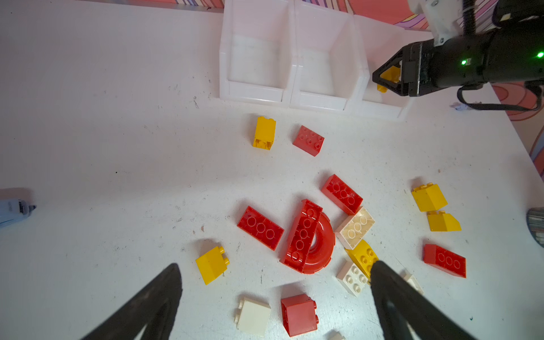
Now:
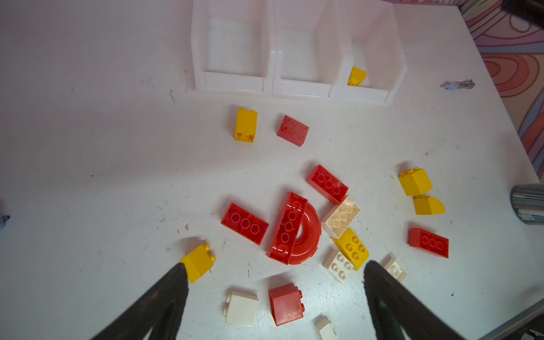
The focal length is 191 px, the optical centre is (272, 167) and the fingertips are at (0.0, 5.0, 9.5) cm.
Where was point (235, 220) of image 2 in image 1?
[251, 223]
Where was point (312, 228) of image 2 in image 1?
[326, 237]
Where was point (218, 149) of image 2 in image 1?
[236, 154]
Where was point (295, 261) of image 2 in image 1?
[308, 270]
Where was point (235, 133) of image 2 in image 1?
[254, 140]
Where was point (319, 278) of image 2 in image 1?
[332, 290]
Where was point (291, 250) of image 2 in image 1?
[305, 258]
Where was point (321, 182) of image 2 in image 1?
[336, 192]
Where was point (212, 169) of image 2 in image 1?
[230, 173]
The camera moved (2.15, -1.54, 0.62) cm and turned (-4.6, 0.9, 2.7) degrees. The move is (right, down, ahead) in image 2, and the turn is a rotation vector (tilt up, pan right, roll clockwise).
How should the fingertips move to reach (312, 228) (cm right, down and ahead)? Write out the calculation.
In image 1: (326, 237)
Lens distortion: small
Corrected for the turn = (326, 237) rotated by (4.6, -0.9, -2.7) degrees = (324, 217)
Shift in x = 324 − 312 = 12 px
Pixels from centre = 324 − 272 = 52 px
Depth = (focal length × move right − pixels from centre × move ahead) / shift = (191 × 2.15 − 52 × 0.62) / 12 = (410.65 − 32.24) / 12 = 378.41 / 12 = 31.5 cm
Right of the camera ≈ 6.5 cm
Down from the camera ≈ 9.5 cm
From the fingertips = (right, down, depth) − fingertips = (6.5, 9.5, 31.5) − (0.0, 5.0, 9.5) = (6.5, 4.5, 22.0) cm
Between the fingers? no
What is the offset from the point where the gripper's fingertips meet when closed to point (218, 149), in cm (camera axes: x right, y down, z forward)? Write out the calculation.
In image 1: (236, 154)
Lens distortion: small
Corrected for the turn = (236, 154) rotated by (4.6, -0.9, -2.7) degrees = (232, 140)
Shift in x = 232 − 218 = 14 px
Pixels from centre = 232 − 272 = -40 px
Depth = (focal length × move right − pixels from centre × move ahead) / shift = (191 × 2.15 − (-40) × 0.62) / 14 = (410.65 − (-24.8)) / 14 = 435.45 / 14 = 31.1 cm
Right of the camera ≈ -8.9 cm
Down from the camera ≈ -2.7 cm
From the fingertips = (right, down, depth) − fingertips = (-8.9, -2.7, 31.1) − (0.0, 5.0, 9.5) = (-8.9, -7.7, 21.6) cm
Between the fingers? no
